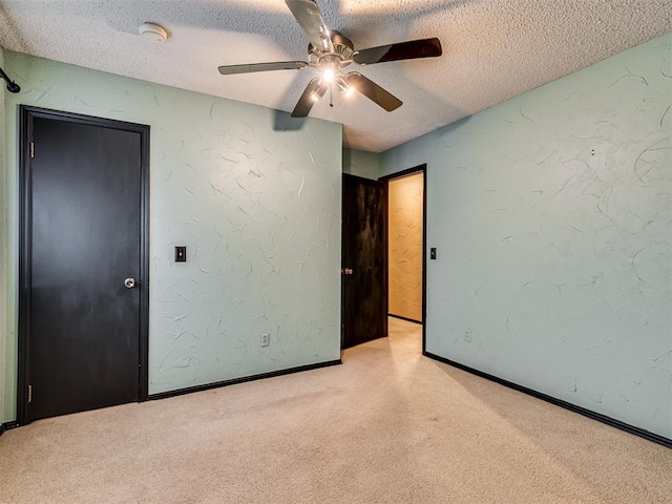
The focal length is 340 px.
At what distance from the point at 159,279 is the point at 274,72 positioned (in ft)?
6.00

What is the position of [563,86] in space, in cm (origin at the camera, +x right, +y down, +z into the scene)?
(173, -126, 257)

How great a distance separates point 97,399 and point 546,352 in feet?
11.4

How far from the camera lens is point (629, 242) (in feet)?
7.34

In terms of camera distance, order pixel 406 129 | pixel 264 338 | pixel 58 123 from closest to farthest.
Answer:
1. pixel 58 123
2. pixel 264 338
3. pixel 406 129

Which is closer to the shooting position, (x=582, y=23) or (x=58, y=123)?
(x=582, y=23)

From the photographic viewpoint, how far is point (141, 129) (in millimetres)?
2635

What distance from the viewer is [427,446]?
2.04 metres

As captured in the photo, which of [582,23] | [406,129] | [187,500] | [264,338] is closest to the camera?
[187,500]

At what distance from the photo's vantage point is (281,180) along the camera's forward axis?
323 centimetres

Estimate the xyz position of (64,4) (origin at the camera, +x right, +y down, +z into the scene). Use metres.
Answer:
(-1.48, -1.35, 1.84)

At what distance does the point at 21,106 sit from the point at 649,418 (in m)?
4.59

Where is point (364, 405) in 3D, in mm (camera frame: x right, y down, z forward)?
(220, 1173, 2578)

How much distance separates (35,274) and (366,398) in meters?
2.56

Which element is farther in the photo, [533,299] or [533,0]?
[533,299]

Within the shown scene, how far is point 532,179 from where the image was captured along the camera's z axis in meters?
2.80

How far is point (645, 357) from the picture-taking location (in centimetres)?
216

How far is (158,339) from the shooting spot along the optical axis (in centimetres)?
269

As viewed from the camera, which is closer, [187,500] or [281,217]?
[187,500]

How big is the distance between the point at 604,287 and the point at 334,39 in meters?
2.42

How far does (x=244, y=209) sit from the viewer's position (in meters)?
3.04

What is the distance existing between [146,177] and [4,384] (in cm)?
166

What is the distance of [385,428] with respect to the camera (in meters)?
2.24
